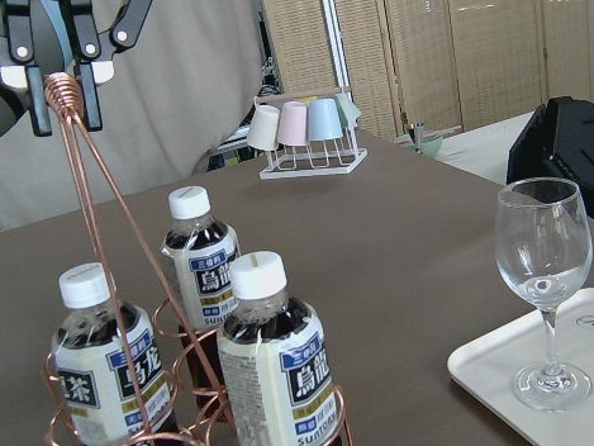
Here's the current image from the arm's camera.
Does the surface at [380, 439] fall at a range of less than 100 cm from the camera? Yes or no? yes
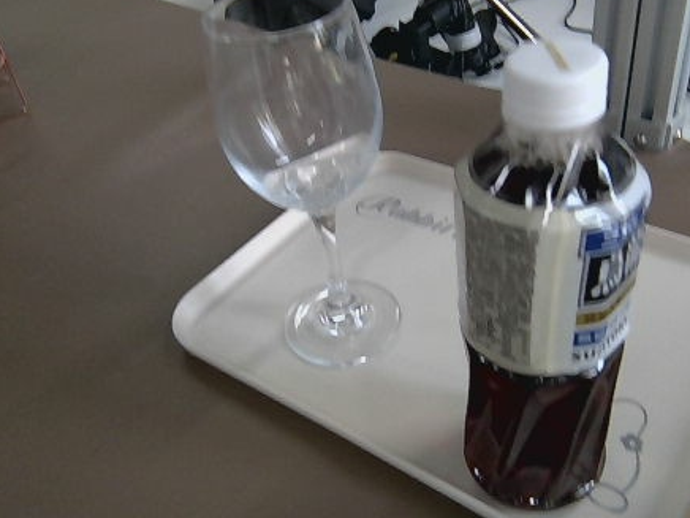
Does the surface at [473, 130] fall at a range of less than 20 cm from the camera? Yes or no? no
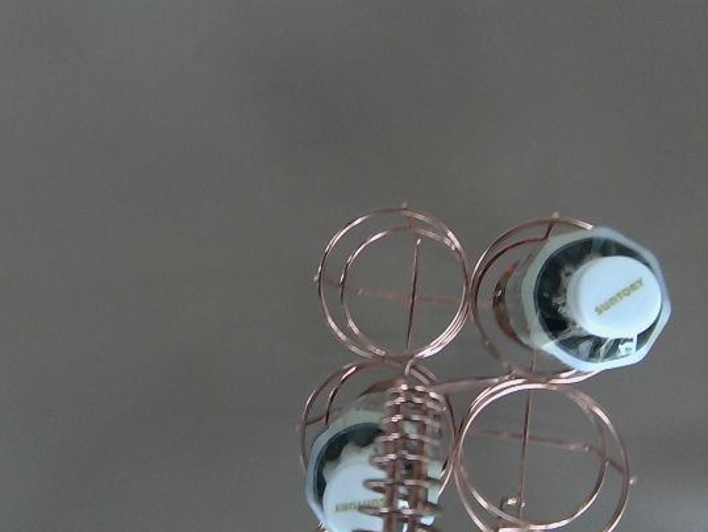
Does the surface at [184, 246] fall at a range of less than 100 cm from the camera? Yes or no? yes
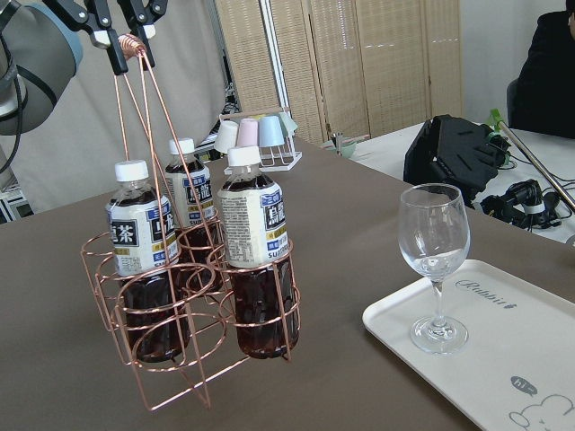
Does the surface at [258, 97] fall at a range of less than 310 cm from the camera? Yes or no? yes
